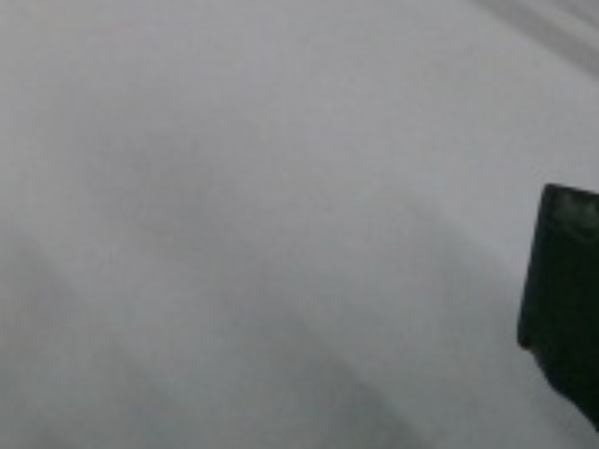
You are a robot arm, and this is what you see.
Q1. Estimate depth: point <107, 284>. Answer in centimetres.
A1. 12.6 centimetres

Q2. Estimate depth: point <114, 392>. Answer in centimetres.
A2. 11.6 centimetres

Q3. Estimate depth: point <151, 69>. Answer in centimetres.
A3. 15.5 centimetres

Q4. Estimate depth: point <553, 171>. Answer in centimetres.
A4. 15.9 centimetres

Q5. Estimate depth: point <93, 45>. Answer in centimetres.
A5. 15.6 centimetres

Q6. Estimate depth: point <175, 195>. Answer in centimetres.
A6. 13.9 centimetres

